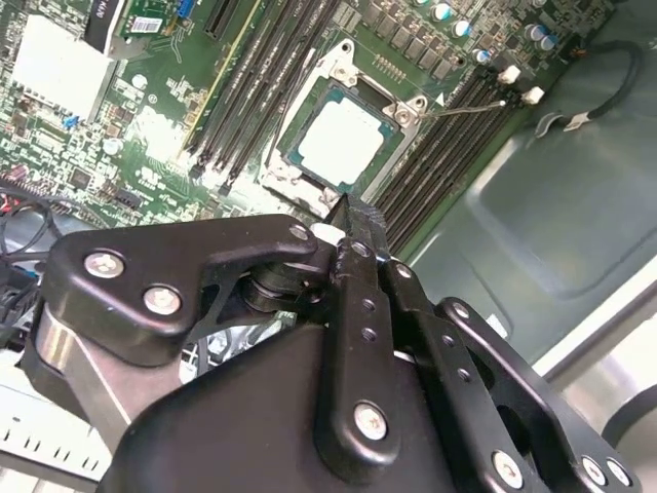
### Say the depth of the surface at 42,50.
The depth of the surface at 42,50 is 22.8 cm.

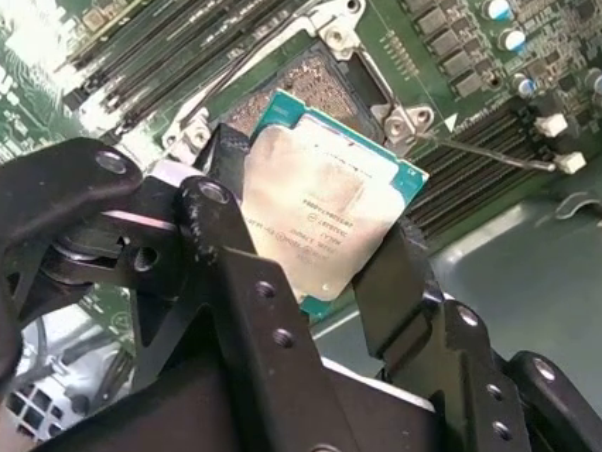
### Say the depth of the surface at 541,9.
The depth of the surface at 541,9 is 23.1 cm.

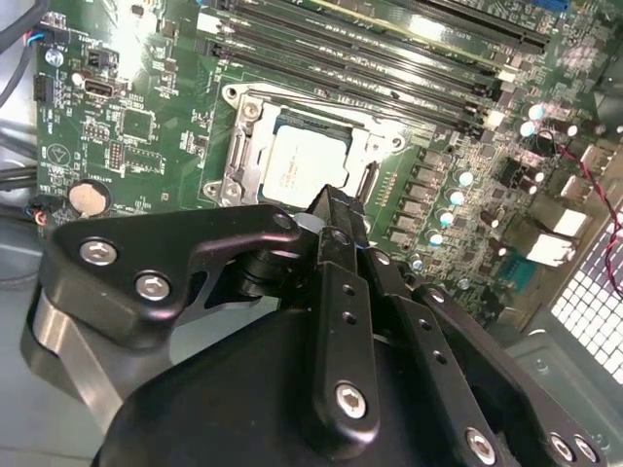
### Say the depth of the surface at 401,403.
The depth of the surface at 401,403 is 7.8 cm.

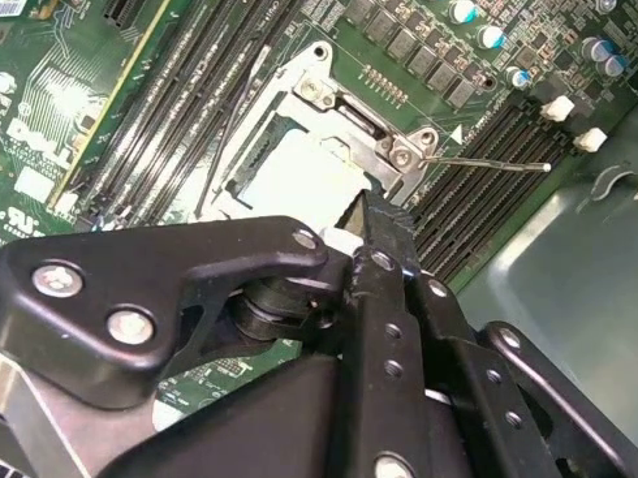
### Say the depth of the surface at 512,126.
The depth of the surface at 512,126 is 21.8 cm.

